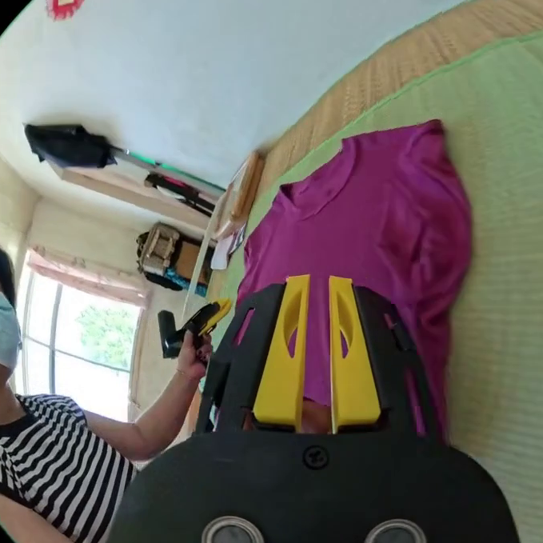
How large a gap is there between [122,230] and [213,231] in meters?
2.242

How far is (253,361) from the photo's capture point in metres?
0.074

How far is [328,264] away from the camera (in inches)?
11.00

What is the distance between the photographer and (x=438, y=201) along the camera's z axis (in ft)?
0.493

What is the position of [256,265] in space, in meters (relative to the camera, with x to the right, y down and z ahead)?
(-0.035, -0.013, 0.508)

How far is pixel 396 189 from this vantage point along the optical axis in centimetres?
20.3

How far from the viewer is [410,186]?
18.3 cm

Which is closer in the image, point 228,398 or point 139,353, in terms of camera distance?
point 228,398

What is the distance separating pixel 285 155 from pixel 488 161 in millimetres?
568

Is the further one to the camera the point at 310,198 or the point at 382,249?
the point at 310,198

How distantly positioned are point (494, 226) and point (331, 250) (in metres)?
0.194

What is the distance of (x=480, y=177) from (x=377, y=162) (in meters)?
0.140

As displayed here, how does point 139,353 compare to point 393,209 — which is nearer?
point 393,209

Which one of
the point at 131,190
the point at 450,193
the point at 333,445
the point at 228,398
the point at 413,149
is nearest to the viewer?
the point at 333,445

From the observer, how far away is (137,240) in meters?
2.324

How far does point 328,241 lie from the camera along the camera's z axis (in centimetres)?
29.4

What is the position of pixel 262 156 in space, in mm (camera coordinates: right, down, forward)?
(-48, -448, 824)

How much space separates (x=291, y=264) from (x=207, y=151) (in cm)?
81.2

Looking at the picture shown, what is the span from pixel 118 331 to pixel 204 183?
2545 mm

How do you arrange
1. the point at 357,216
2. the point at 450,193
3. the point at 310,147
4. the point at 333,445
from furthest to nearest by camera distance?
the point at 310,147 → the point at 357,216 → the point at 450,193 → the point at 333,445

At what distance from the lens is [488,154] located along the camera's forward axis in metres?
0.115

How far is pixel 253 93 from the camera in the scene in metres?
0.569

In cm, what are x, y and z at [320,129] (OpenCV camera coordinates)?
(9.8, -32.7, 44.9)
